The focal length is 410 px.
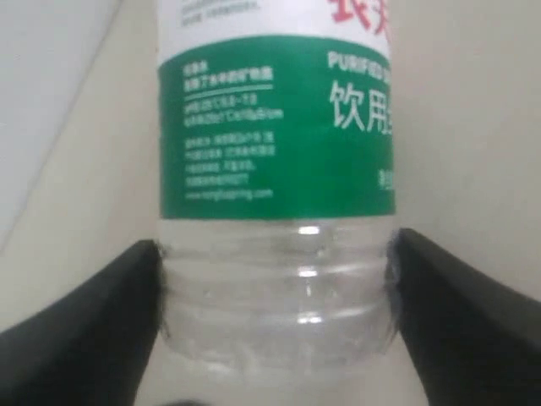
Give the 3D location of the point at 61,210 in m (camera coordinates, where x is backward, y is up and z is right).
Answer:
(-0.217, -0.013, -0.107)

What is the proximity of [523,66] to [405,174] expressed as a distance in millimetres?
46

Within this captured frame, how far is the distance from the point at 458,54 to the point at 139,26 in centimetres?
14.5

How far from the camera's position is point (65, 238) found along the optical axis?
214 millimetres

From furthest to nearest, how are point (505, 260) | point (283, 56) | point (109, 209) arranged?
point (109, 209) → point (505, 260) → point (283, 56)

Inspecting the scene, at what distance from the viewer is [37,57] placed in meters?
0.20

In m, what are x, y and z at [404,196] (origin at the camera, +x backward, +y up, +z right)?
(-0.138, -0.004, 0.045)

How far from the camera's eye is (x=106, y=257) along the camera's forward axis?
0.20 m

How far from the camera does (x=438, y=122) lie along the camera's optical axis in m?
0.14

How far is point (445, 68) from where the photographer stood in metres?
0.14

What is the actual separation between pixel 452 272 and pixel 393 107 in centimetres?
6.9

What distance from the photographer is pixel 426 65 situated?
0.14 meters

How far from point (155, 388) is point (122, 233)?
0.07m

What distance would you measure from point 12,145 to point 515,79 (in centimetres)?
22.1

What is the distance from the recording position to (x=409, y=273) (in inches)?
4.10

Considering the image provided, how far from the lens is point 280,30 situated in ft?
0.28

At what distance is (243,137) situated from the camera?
87 mm

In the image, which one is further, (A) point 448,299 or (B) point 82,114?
(B) point 82,114

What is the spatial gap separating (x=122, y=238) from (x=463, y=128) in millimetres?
150

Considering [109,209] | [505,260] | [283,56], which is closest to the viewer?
[283,56]

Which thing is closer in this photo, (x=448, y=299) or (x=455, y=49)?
(x=448, y=299)

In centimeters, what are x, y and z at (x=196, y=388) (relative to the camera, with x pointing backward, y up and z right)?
(-16.9, -8.2, -2.9)
